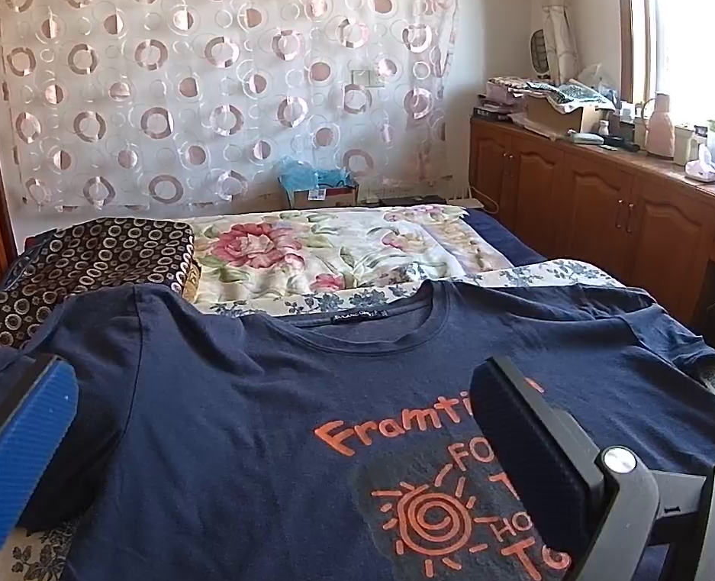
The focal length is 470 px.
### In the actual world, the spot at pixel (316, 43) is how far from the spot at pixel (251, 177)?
roughly 27.7 in

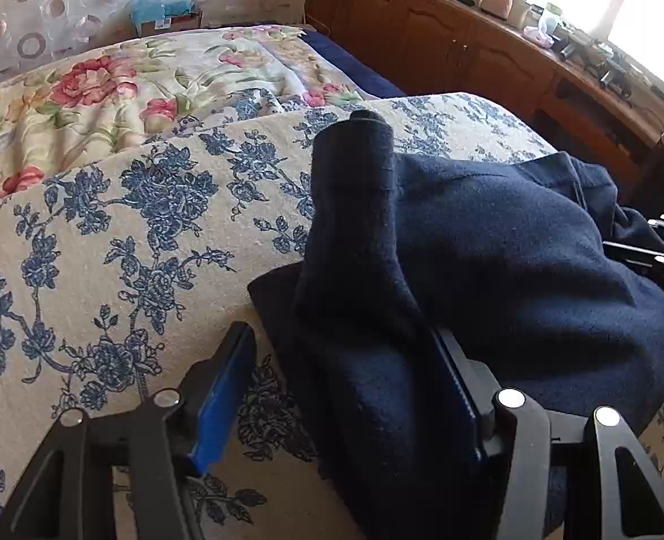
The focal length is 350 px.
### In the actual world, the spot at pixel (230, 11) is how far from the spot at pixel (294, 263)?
roughly 75.3 in

